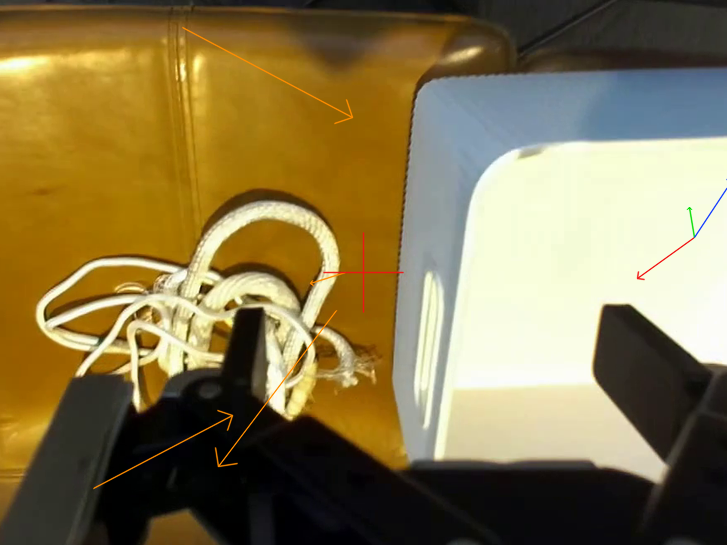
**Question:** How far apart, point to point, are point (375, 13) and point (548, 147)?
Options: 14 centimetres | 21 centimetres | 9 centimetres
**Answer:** 21 centimetres

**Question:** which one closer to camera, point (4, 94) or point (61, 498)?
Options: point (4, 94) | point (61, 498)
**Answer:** point (61, 498)

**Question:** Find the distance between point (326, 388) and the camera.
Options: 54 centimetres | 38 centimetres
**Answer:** 54 centimetres

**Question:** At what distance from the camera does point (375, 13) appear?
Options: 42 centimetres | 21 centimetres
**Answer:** 42 centimetres

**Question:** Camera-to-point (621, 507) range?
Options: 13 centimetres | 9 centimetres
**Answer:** 9 centimetres

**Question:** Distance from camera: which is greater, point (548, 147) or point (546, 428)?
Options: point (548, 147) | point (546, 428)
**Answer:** point (546, 428)

